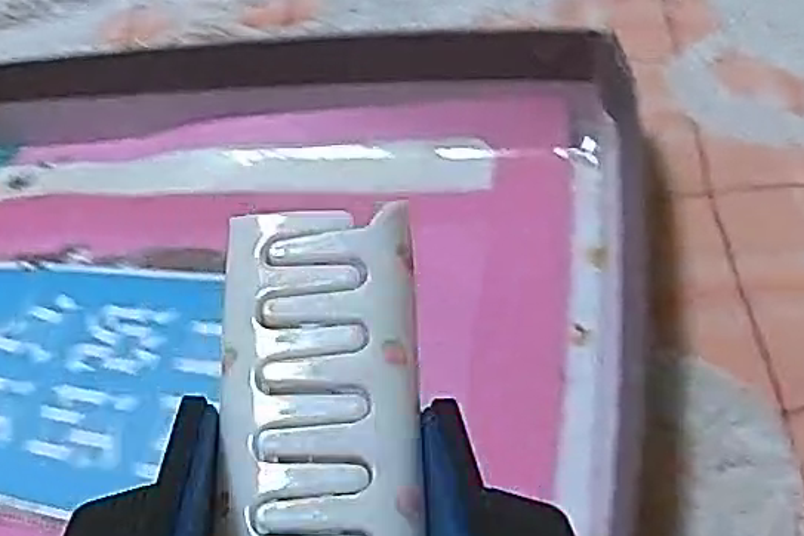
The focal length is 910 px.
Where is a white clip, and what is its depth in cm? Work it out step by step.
Position in the image: (322, 529)
Edge pixels: (224, 466), (419, 463)
Size in the image = sqrt((419 - 224)^2 + (466 - 463)^2) = 195 px
Real size: about 2.4 cm
Depth = focal length * real size / size in the image = 910 * 2.4 / 195 = 11.2 cm
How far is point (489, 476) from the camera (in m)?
0.196
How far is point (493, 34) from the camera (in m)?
0.275
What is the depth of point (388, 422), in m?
0.110
